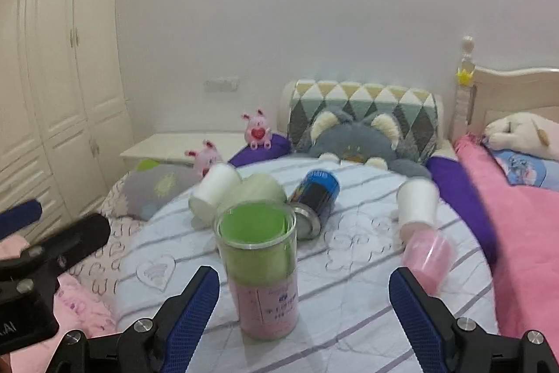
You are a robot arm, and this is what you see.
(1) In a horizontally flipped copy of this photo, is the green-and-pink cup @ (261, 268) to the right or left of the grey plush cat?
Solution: Right.
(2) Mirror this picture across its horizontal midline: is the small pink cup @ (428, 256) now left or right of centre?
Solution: Right.
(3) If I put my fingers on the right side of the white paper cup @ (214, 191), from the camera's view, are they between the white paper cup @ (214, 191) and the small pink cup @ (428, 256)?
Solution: Yes.
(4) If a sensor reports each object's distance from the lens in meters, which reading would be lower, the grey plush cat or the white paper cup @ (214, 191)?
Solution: The white paper cup.
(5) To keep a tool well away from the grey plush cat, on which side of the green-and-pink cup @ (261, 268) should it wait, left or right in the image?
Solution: Left.
